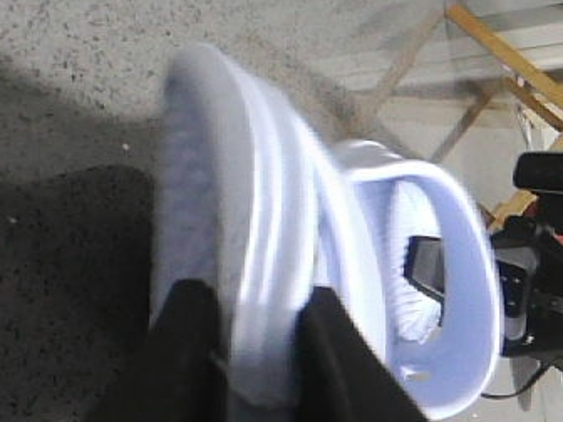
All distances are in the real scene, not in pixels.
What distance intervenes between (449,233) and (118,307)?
133 millimetres

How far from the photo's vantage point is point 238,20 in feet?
1.353

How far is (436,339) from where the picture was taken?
0.357 metres

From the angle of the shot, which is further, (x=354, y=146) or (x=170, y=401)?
(x=354, y=146)

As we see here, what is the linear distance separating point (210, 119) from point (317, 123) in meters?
0.393

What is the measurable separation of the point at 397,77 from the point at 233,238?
64.1cm

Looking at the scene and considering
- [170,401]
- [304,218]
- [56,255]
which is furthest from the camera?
[56,255]

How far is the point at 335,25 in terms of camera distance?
1.861 ft

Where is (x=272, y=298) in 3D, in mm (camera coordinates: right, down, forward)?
(-1, 11, 103)

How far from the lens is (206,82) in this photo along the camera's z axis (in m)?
0.133

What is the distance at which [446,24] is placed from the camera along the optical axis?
97.4 centimetres

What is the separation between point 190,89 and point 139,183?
0.180 metres

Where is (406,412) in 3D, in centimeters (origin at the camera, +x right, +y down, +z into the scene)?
(1.2, 2.0, 8.5)

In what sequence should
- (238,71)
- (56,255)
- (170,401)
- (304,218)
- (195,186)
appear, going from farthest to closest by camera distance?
(56,255)
(195,186)
(238,71)
(304,218)
(170,401)

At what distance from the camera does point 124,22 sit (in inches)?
12.18

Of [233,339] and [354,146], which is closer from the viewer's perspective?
[233,339]

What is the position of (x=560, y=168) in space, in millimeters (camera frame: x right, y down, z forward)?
(154, -24, 465)

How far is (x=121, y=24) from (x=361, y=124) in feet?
1.059

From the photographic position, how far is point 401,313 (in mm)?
388

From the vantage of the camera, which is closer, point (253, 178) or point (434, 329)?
point (253, 178)

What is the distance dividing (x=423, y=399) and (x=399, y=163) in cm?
8.9

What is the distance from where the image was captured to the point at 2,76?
0.800 feet

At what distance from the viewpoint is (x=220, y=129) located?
0.123 meters
